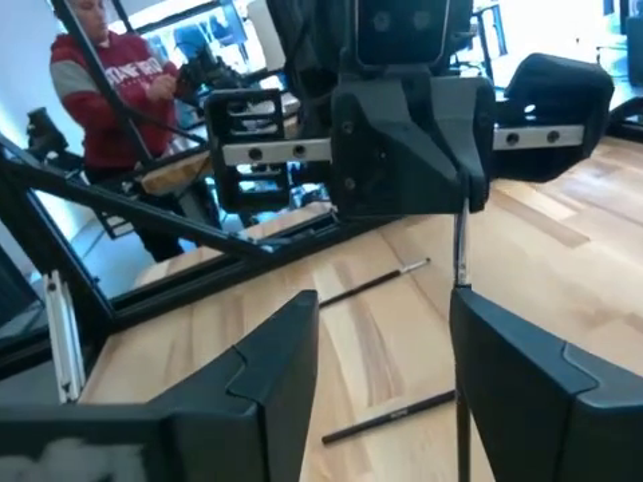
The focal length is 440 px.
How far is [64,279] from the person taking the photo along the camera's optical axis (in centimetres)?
53.5

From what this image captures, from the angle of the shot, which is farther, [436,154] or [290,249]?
[290,249]

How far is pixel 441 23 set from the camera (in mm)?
193

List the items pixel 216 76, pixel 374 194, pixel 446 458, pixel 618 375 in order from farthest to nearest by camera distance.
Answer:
pixel 216 76
pixel 446 458
pixel 374 194
pixel 618 375

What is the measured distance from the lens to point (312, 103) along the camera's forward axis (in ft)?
0.94

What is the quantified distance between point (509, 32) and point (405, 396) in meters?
4.61

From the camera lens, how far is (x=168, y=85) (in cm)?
162.4

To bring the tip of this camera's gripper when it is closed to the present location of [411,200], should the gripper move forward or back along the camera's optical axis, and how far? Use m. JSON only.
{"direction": "forward", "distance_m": 0.049}

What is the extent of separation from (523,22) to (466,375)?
188.78 inches

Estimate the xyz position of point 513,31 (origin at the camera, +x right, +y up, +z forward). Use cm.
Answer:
(184.5, 201.2, 403.6)

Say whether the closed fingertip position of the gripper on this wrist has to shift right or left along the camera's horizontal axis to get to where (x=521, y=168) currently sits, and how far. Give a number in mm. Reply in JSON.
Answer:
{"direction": "right", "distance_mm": 84}

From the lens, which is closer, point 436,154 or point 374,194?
point 436,154

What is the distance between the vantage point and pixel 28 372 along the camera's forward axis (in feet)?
1.87

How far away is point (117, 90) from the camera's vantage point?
1557 mm

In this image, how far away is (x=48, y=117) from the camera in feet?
5.17

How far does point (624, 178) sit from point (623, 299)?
0.22 meters

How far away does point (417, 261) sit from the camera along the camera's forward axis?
1.555 ft

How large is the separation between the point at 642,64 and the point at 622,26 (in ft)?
1.48

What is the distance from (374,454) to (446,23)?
0.26m

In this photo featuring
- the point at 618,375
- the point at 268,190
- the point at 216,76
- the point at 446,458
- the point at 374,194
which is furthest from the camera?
the point at 216,76

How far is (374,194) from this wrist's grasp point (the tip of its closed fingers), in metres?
0.09

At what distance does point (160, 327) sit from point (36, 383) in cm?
15.2

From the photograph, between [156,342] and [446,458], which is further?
[156,342]

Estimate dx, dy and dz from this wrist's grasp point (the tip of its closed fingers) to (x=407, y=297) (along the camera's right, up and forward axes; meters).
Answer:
(0.067, -0.037, 0.314)

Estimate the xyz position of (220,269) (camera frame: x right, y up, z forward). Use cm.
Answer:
(-13.3, -3.8, 59.0)

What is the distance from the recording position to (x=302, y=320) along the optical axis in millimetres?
86

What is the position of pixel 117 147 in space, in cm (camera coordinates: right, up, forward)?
(-74.8, 34.3, 165.0)
